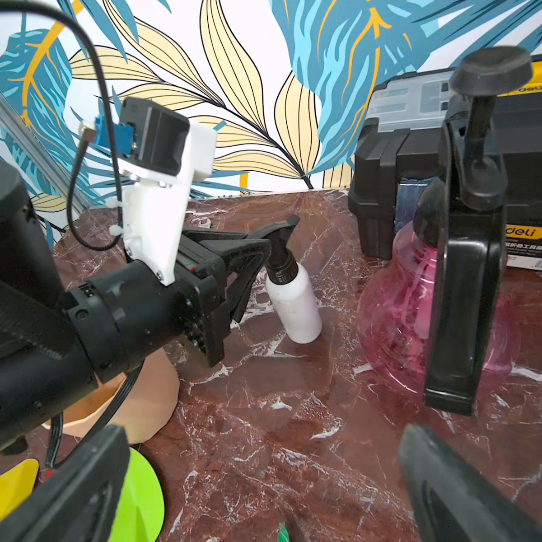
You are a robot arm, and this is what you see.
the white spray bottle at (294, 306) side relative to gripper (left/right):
right
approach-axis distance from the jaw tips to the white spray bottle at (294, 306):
8.7 inches
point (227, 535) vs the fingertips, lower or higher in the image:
lower
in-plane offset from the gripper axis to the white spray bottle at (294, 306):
right by 1.2 inches / down by 3.9 inches
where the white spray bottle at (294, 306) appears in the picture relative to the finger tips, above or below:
above
